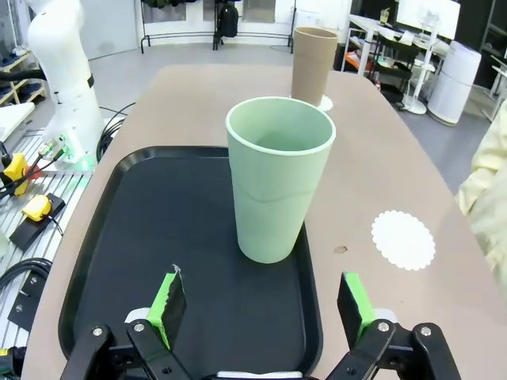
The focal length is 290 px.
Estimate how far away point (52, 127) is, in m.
0.57
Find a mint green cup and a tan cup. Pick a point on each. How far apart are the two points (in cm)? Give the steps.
Mint green cup: at (279, 179), depth ≈ 20.8 cm
Tan cup: at (312, 64), depth ≈ 49.8 cm
Offset across the image ≈ 25.4 cm
Depth offset = 49.8 − 20.8 = 29.0 cm
Total distance = √(offset across the image² + depth offset²) = √(25.4² + 29.0²) = 38.6 cm
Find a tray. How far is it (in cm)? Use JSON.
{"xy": [119, 237], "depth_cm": 32.1}
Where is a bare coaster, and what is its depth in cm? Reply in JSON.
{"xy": [404, 239], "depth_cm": 34.6}
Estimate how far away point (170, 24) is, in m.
3.28
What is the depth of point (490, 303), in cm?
27.2
